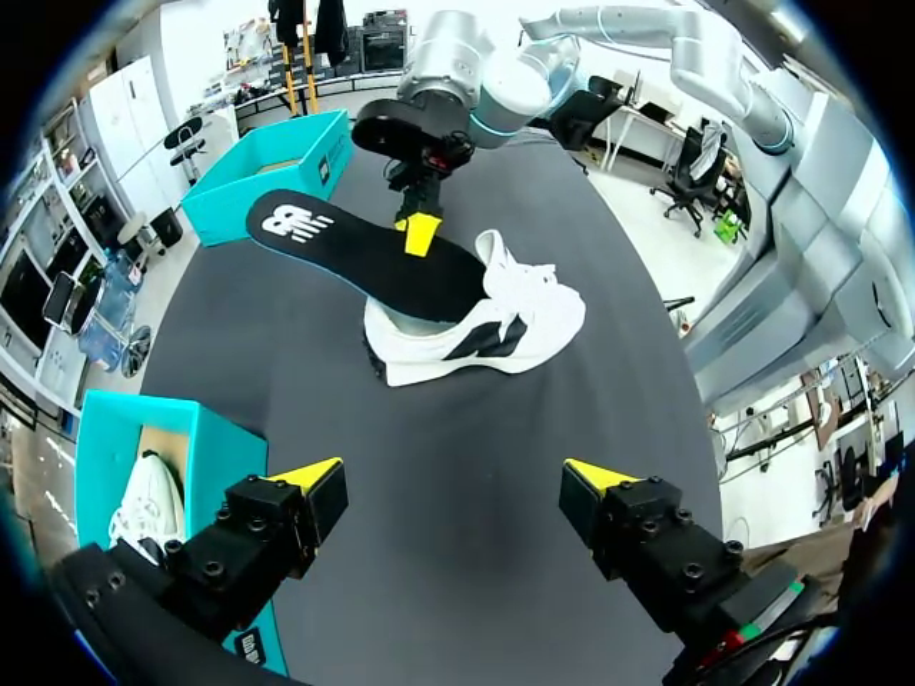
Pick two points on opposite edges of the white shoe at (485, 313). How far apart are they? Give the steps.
Real span ≈ 24.9 cm
Edges: (381, 375), (553, 274)
Span in pixels = √((553 - 381)² + (375 - 274)²) = 199 px
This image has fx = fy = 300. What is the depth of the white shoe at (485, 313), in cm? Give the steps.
Distance from the camera = focal length · real span / span in pixels = 300 · 24.9 / 199 = 37.5 cm
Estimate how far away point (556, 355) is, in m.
0.40
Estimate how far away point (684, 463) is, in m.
0.33
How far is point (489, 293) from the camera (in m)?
0.31
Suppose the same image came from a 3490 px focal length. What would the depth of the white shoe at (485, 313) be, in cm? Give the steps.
Distance from the camera = focal length · real span / span in pixels = 3490 · 24.9 / 199 = 436.7 cm
